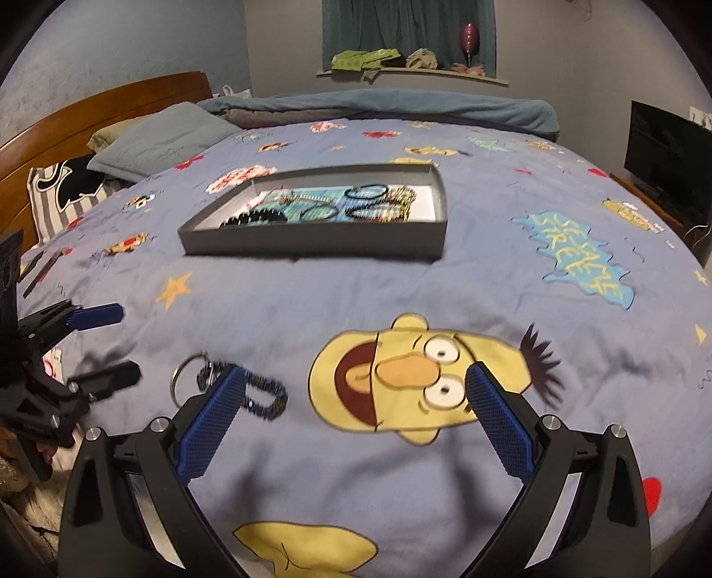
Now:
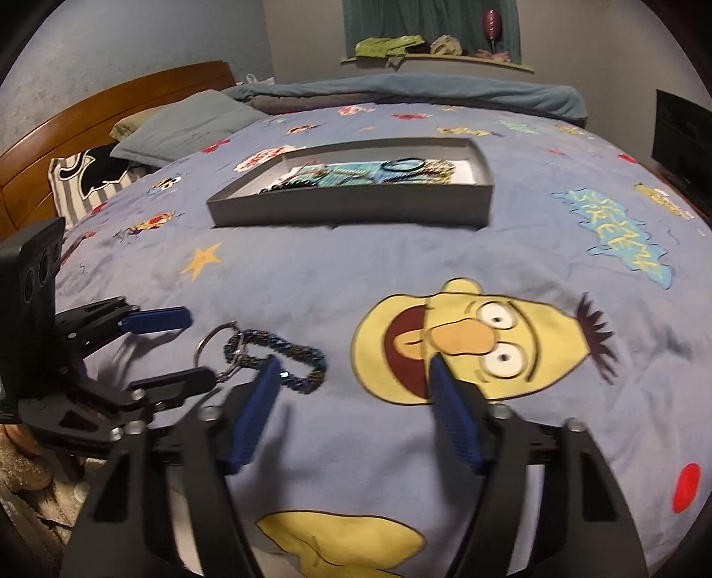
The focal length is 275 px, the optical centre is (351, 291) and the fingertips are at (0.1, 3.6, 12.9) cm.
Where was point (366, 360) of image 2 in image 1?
[320, 393]
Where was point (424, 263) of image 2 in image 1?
[376, 301]
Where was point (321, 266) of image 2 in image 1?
[282, 302]
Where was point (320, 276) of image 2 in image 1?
[281, 312]
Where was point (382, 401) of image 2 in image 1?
[335, 429]
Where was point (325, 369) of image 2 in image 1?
[286, 399]
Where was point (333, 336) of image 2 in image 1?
[293, 370]
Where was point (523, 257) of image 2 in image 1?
[472, 292]
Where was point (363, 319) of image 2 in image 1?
[319, 354]
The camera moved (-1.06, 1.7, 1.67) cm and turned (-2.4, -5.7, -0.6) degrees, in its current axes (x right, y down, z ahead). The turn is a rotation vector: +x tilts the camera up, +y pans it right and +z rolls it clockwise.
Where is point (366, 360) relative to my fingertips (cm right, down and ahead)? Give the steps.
Match in image 1: (320, 393)
Lens distortion: too large to triangulate
Depth by eye ≈ 14.0 cm
Right of the camera = (x - centre x) · depth / focal length = (366 - 351) · 14.0 / 275 = 0.8 cm
Down from the camera = (y - centre y) · depth / focal length = (360 - 291) · 14.0 / 275 = 3.5 cm
Offset = (right, down, depth) - fingertips = (0.8, 3.5, 14.0) - (0.1, 3.6, 12.9) = (0.7, -0.1, 1.1) cm
Is that point where the fingertips would close? maybe
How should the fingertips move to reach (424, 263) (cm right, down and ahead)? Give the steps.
Match in image 1: (376, 301)
Lens distortion: small
With the camera's turn undone = (376, 301) rotated by (2.4, 5.7, 0.6) degrees = (404, 290)
Shift in y = 290 - 263 = 27 px
Pixels from centre = 290 - 291 = -1 px
Depth = (focal length · move down - pixels from centre · move ahead) / shift = (275 · 1.7 - (-1) · 1.67) / 27 = (467.5 - (-1.67)) / 27 = 469.17 / 27 = 17.4 cm
Right of the camera ≈ 4.8 cm
Down from the camera ≈ -1.8 cm
Offset = (right, down, depth) - fingertips = (4.8, -1.8, 17.4) - (0.1, 3.6, 12.9) = (4.7, -5.4, 4.5) cm
Is that point where the fingertips would close? no
